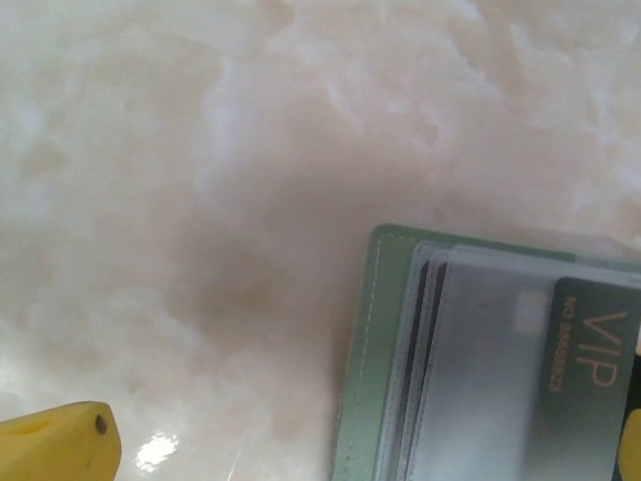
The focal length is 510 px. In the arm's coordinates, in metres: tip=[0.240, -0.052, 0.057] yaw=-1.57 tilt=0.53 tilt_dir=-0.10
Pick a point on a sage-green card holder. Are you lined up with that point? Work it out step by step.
Sage-green card holder: pixel (364, 360)
Spot straight below the gripper: (359, 383)
Error right in the picture: about 0.001 m
Error up in the picture: about 0.006 m
Picture right, in the arm's axes = (cos(yaw), sin(yaw)) = (cos(-1.57), sin(-1.57)) = (0.001, -1.000)
Picture up, in the arm's axes = (-sin(yaw), cos(yaw)) = (1.000, 0.001)
Move = error right * picture right + error up * picture up = 0.001 * (0.001, -1.000) + 0.006 * (1.000, 0.001) = (0.006, -0.001) m
Target = tip + move = (0.240, -0.052) + (0.006, -0.001) = (0.246, -0.053) m
Distance to move = sqrt(0.006^2 + (-0.001)^2) = 0.006 m
Lined up (within 0.02 m)? 0.006 < 0.02, so yes
